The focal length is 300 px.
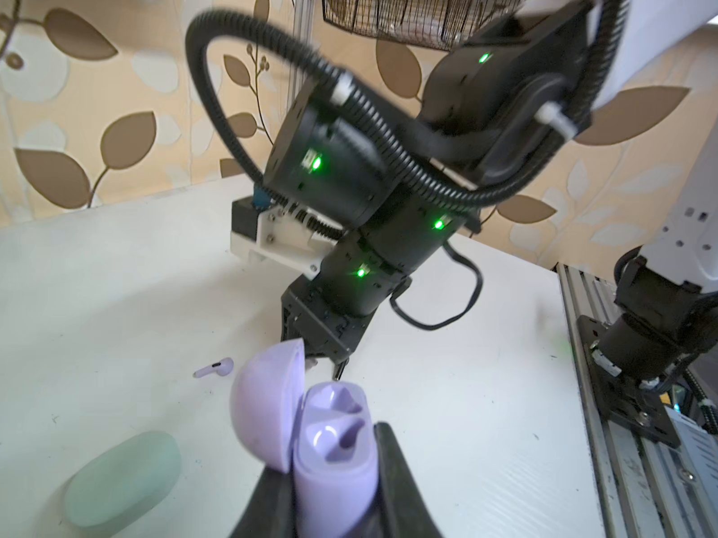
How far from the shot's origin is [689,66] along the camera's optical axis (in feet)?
1.696

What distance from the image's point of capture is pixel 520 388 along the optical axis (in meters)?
0.354

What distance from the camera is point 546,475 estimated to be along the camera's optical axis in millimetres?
277

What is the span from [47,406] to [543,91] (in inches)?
14.77

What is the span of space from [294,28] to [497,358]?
80.5 cm

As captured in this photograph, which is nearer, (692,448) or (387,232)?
(387,232)

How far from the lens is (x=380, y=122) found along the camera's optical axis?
0.148 metres

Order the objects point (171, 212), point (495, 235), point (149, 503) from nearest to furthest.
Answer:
1. point (149, 503)
2. point (171, 212)
3. point (495, 235)

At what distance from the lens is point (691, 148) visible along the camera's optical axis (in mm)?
549

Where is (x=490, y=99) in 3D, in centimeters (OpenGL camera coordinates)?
(6.4, 7.9, -15.4)

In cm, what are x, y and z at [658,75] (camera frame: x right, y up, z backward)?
(49.2, 29.9, -53.4)

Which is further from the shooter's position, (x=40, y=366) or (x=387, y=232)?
(x=40, y=366)

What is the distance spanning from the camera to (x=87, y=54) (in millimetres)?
398

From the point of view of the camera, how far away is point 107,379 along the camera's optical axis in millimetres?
241

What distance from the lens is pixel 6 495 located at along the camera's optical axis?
171 millimetres

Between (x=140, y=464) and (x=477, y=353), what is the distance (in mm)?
352

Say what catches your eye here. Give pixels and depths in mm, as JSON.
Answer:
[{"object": "lilac case", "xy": [327, 419], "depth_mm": 76}]

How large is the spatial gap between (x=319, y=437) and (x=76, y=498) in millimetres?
197
